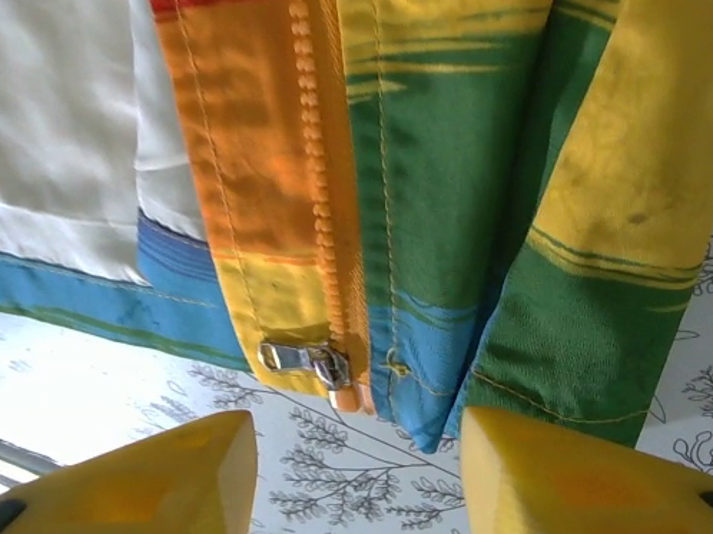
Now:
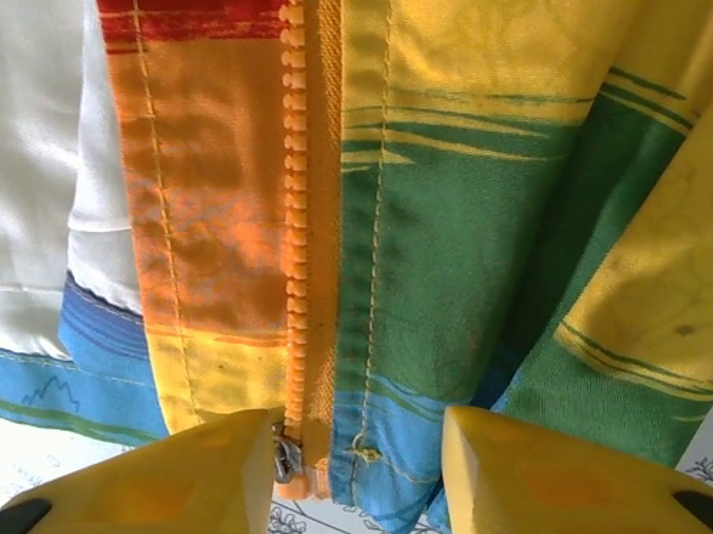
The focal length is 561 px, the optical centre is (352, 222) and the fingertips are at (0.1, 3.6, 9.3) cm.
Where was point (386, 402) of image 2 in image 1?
[408, 317]
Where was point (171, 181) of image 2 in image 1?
[215, 124]
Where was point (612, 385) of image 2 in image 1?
[583, 283]
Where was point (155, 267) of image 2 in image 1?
[211, 199]
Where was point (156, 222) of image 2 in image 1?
[208, 160]
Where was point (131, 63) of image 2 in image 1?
[174, 29]
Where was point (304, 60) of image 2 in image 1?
[306, 10]
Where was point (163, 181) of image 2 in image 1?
[209, 125]
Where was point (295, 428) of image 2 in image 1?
[340, 342]
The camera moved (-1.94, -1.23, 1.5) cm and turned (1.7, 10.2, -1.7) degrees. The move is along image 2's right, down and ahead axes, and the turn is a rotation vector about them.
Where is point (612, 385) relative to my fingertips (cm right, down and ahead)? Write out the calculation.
In image 1: (583, 283)
Lens distortion: small
Corrected for the turn = (583, 283) rotated by (-1.7, -10.2, 1.7) degrees = (472, 301)
Shift in x = 472 - 612 = -140 px
Pixels from centre = 472 - 352 = 120 px
Depth = (focal length × move right - pixels from centre × move ahead) / shift = (561 × (-1.94) - 120 × 1.5) / (-140) = (-1088.34 - 180) / (-140) = -1268.34 / (-140) = 9.1 cm
Right of the camera = (x - centre x) × depth / focal length = (612 - 352) × 9.1 / 561 = 4.2 cm
Down from the camera = (y - centre y) × depth / focal length = (385 - 222) × 9.1 / 561 = 2.6 cm
From the fingertips = (right, down, depth) - fingertips = (4.2, 2.6, 9.1) - (0.1, 3.6, 9.3) = (4.1, -1.0, -0.2) cm
Between the fingers? maybe
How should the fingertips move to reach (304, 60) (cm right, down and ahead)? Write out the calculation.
In image 1: (306, 10)
Lens distortion: small
Corrected for the turn = (306, 10) rotated by (-1.7, -10.2, 1.7) degrees = (210, 20)
Shift in x = 210 - 304 = -94 px
Pixels from centre = 210 - 352 = -142 px
Depth = (focal length × move right - pixels from centre × move ahead) / shift = (561 × (-1.94) - (-142) × 1.5) / (-94) = (-1088.34 - (-213)) / (-94) = -875.34 / (-94) = 9.3 cm
Right of the camera = (x - centre x) × depth / focal length = (304 - 352) × 9.3 / 561 = -0.8 cm
Down from the camera = (y - centre y) × depth / focal length = (60 - 222) × 9.3 / 561 = -2.7 cm
From the fingertips = (right, down, depth) - fingertips = (-0.8, -2.7, 9.3) - (0.1, 3.6, 9.3) = (-0.9, -6.3, 0.0) cm
Between the fingers? no
